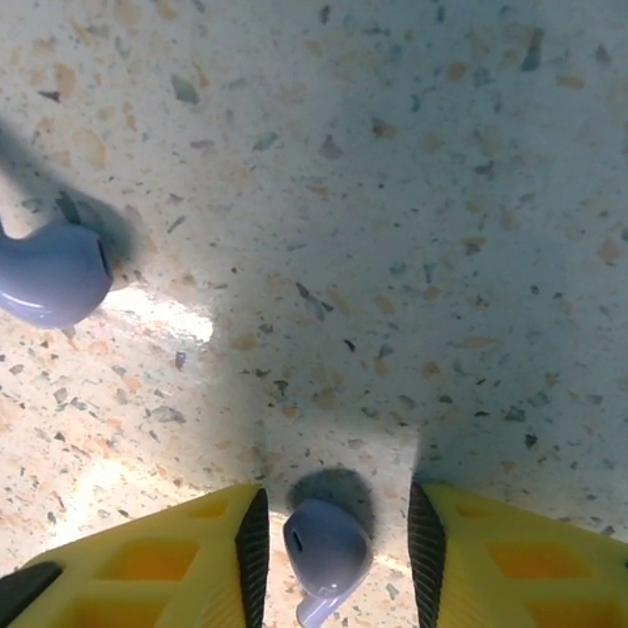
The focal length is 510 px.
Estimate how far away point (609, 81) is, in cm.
6.2
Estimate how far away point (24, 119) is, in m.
0.074
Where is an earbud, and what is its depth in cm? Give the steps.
Location: (326, 543)
Edge pixels: (294, 566), (371, 554)
Size in the image = sqrt((371 - 294)^2 + (566 - 554)^2) = 78 px
Real size: about 1.4 cm
Depth = focal length * real size / size in the image = 510 * 1.4 / 78 = 9.2 cm
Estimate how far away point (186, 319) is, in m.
0.084
